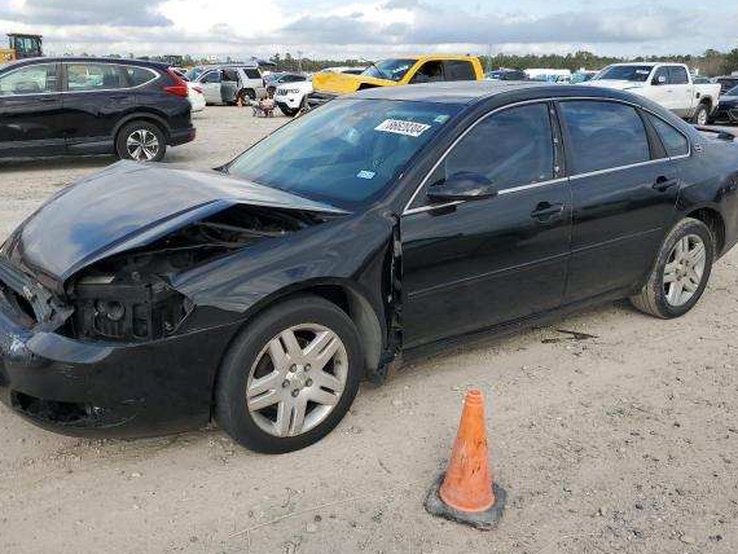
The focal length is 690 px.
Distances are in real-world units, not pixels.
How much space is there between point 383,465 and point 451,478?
394mm

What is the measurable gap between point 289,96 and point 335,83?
682 centimetres

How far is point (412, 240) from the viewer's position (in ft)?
11.0

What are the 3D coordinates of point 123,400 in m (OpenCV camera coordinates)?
(-0.99, 0.50, 2.75)

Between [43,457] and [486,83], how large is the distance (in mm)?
3316

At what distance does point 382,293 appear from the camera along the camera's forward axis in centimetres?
334

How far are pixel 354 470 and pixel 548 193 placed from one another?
6.22 feet

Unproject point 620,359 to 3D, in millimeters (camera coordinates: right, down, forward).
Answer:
(1550, 506, 4275)

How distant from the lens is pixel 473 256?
3.58 metres

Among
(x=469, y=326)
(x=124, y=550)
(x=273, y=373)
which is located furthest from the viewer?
(x=469, y=326)

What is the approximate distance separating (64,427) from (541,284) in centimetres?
259

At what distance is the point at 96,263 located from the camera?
2817 mm

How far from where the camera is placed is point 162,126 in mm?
11010

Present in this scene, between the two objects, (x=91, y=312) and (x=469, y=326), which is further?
(x=469, y=326)

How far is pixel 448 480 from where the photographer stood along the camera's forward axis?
2837 millimetres

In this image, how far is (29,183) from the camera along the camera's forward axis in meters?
9.59

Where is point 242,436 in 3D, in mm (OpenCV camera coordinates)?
(-551, 697, 2992)

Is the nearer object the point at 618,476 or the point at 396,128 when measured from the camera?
the point at 618,476

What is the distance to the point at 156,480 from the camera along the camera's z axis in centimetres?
296

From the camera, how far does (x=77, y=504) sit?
279cm

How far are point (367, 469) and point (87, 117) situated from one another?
29.4 feet

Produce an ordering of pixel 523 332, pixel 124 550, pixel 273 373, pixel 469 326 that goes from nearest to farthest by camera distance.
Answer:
pixel 124 550 → pixel 273 373 → pixel 469 326 → pixel 523 332

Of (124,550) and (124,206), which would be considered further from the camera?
(124,206)
